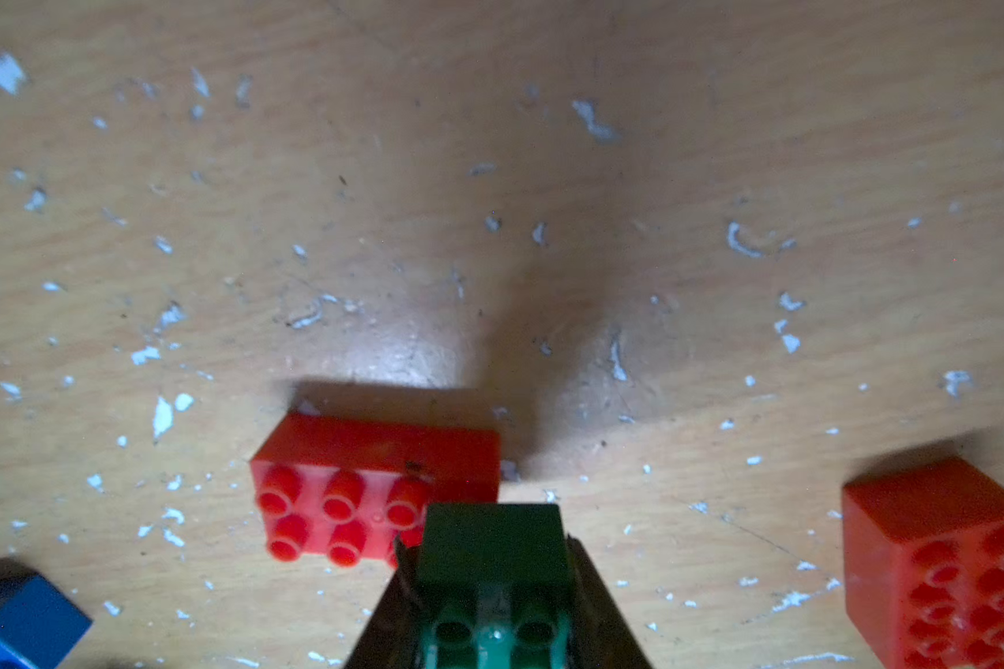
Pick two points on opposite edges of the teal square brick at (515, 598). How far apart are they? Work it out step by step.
Real size ≈ 2.8 cm
Opposite edges: (422, 598), (570, 598)
Size in the image = 570 - 422 = 148 px
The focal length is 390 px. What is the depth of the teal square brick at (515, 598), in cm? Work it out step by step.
Distance = focal length · real size / size in the image = 390 · 2.8 / 148 = 7.4 cm
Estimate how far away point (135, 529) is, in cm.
13.8
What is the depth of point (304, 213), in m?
0.090
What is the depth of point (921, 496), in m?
0.107
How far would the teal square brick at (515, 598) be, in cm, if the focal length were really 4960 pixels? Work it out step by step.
Distance = focal length · real size / size in the image = 4960 · 2.8 / 148 = 93.8 cm
